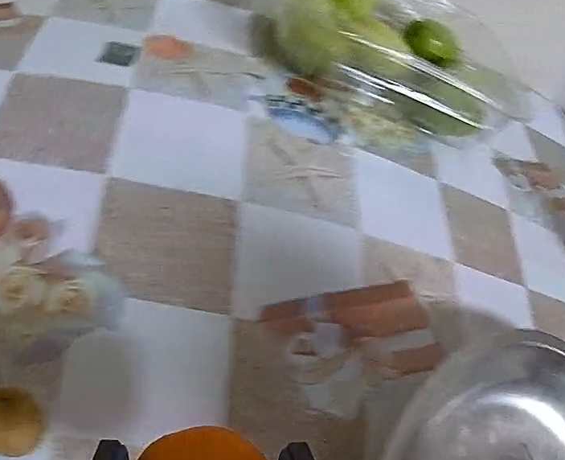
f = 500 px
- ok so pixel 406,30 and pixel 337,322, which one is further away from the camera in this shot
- pixel 406,30
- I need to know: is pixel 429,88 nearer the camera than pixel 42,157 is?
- no
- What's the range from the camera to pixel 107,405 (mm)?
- roughly 175 mm
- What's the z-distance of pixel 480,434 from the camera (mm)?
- roughly 233 mm
